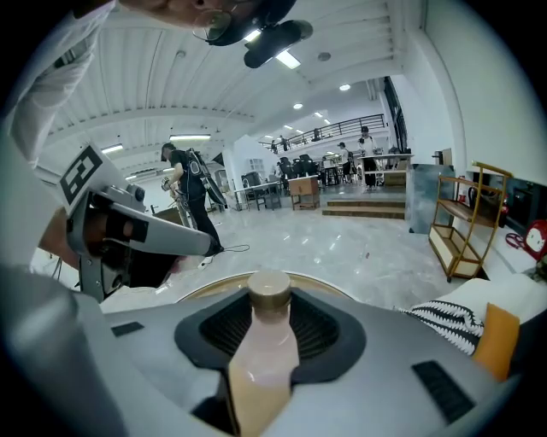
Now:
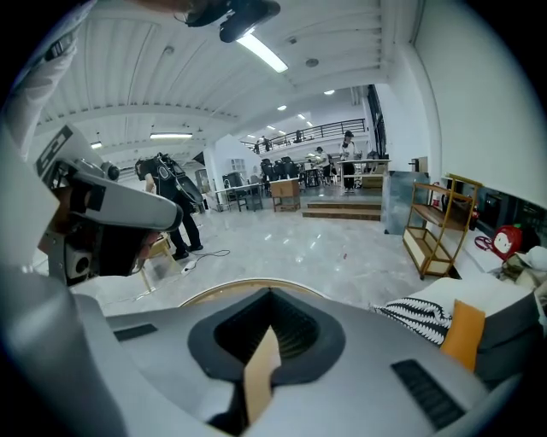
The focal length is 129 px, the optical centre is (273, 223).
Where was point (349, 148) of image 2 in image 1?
[367, 142]
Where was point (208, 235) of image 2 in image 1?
[226, 232]
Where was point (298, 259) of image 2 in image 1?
[317, 259]
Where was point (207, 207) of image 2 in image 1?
[226, 207]
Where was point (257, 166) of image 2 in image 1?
[275, 166]
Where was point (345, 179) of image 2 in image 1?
[366, 176]
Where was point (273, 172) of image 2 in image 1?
[291, 171]
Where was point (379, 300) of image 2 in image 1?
[404, 303]
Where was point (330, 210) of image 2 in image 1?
[351, 208]
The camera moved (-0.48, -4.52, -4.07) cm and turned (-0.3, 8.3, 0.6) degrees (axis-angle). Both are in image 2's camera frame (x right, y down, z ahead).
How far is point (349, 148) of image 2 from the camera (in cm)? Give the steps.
In image 1: (367, 142)
Lens distortion: too large to triangulate
Depth by eye ≈ 258.2 cm
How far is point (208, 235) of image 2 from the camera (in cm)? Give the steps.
In image 1: (226, 232)
Lens distortion: small
With the camera's turn undone = (226, 232) rotated by (0.3, -8.3, -0.6) degrees = (204, 233)
Shift in x = 204 - 208 = -4 px, too small to triangulate
Depth by eye ≈ 234.6 cm
